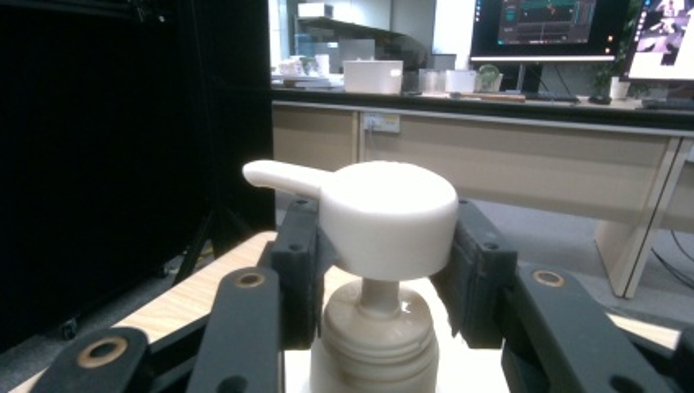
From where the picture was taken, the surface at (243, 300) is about 0.06 m away.
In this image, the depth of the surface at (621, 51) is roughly 1.46 m.
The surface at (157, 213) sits 1.35 m from the camera.
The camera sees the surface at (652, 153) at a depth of 1.24 m.
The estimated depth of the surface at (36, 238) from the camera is 1.04 m.
